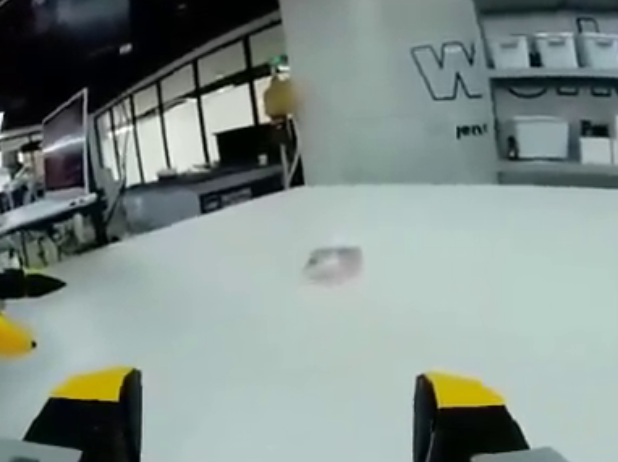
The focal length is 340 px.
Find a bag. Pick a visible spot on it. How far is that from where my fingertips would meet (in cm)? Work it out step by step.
Where the fingertips would meet: pixel (297, 356), depth ≈ 12.8 cm
Bag: pixel (334, 264), depth ≈ 43.1 cm
Forward = object depth − fingertip depth = 43.1 − 12.8 = 30.3 cm
Right of the fingertips ≈ 7.2 cm
Down from the fingertips ≈ 0.4 cm
Straight-line distance = √(forward² + right² + down²) = √(30.3² + 7.2² + 0.4²) = 31.1 cm
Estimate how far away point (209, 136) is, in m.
4.629
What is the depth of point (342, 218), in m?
0.735
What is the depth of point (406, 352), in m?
0.253
